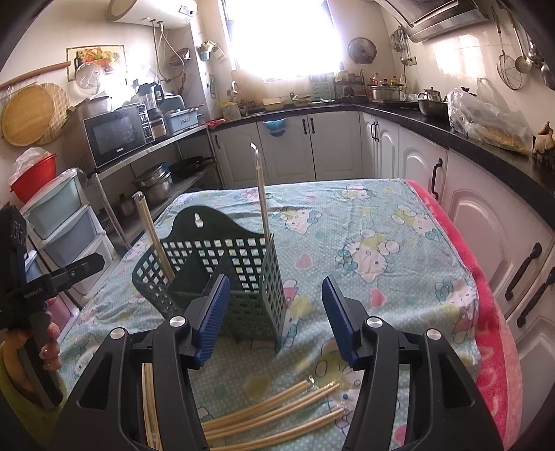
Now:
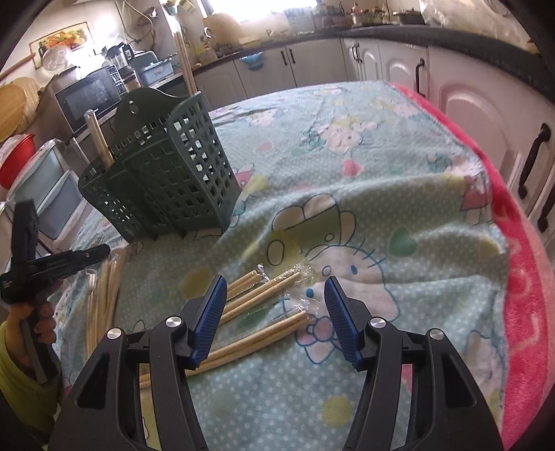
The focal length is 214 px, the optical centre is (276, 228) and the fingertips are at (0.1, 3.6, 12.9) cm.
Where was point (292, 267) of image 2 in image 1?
[333, 380]
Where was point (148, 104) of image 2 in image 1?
[216, 225]
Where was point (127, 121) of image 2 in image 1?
[188, 229]
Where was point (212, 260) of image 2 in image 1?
[271, 371]
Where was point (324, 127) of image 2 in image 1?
[355, 246]
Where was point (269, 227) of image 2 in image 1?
[318, 351]
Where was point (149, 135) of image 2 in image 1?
[212, 252]
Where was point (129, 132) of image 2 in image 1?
[188, 238]
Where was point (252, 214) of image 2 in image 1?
[303, 338]
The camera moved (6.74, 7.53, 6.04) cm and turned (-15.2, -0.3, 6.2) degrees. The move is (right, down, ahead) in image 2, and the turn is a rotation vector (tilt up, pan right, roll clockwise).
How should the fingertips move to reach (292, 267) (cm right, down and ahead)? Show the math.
In image 1: (333, 380)
Lens distortion: too large to triangulate
Estimated depth ≈ 15.9 cm
Right of the camera = (x − centre x) × depth / focal length = (292 − 276) × 15.9 / 214 = 1.2 cm
Down from the camera = (y − centre y) × depth / focal length = (267 − 228) × 15.9 / 214 = 2.9 cm
From the fingertips = (right, down, depth) − fingertips = (1.2, 2.9, 15.9) − (0.1, 3.6, 12.9) = (1.1, -0.7, 3.0) cm
Would the fingertips close on that exact spot? no
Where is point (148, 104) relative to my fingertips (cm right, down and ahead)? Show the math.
In image 1: (216, 225)
Lens distortion: too large to triangulate
Estimated depth ≈ 17.2 cm
Right of the camera ≈ -13.8 cm
Down from the camera ≈ -13.4 cm
From the fingertips = (right, down, depth) − fingertips = (-13.8, -13.4, 17.2) − (0.1, 3.6, 12.9) = (-13.9, -17.0, 4.3) cm
Would the fingertips close on that exact spot? no
